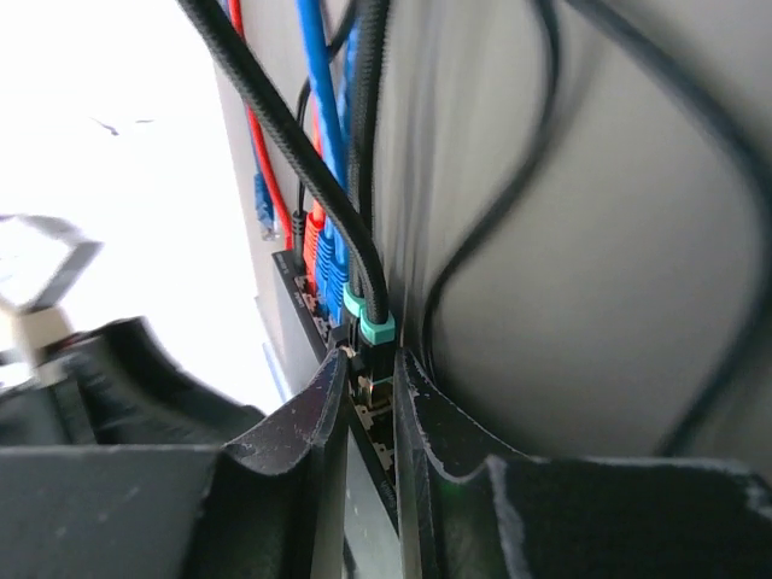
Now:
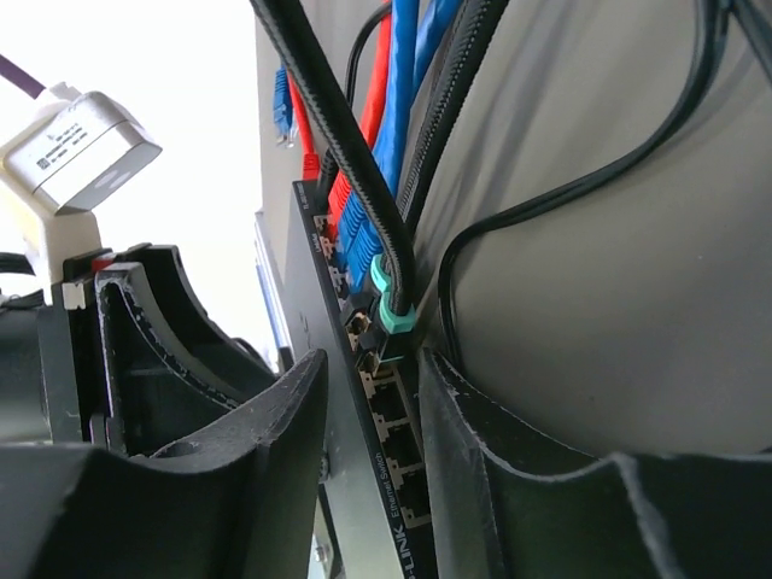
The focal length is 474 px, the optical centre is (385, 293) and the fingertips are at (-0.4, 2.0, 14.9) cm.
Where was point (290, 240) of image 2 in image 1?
[280, 311]
